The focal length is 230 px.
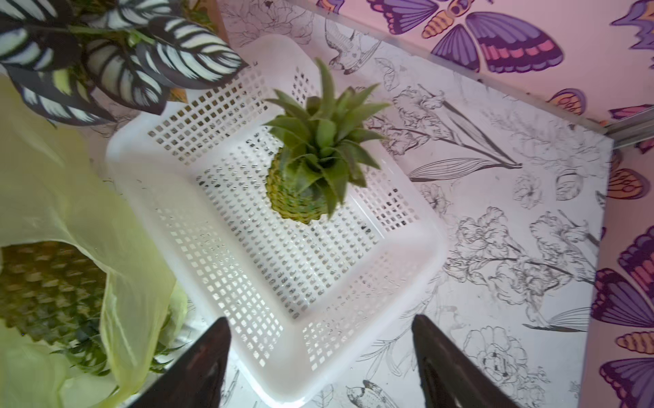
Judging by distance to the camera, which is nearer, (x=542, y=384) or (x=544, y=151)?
(x=542, y=384)

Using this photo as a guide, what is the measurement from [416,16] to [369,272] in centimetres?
42.5

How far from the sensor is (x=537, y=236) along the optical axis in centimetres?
39.1

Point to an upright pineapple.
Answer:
(303, 183)

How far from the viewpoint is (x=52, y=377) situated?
0.849ft

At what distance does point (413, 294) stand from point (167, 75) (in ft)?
1.029

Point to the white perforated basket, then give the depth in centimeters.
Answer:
(283, 283), 34.4 centimeters

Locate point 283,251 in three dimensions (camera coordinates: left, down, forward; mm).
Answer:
(59, 74, 354)

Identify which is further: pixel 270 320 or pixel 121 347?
pixel 270 320

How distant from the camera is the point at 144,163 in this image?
0.911ft

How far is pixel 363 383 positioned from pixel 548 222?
0.399m

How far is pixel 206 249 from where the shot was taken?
0.295m

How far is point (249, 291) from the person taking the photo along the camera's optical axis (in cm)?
31.4

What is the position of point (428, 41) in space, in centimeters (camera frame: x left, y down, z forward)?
(-20.7, -28.5, 44.3)

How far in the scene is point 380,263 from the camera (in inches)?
13.54

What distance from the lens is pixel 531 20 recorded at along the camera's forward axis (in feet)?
1.169

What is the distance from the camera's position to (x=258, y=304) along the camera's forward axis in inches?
12.22

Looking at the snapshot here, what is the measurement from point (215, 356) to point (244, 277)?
0.262 meters

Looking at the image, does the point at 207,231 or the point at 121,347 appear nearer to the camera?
the point at 121,347
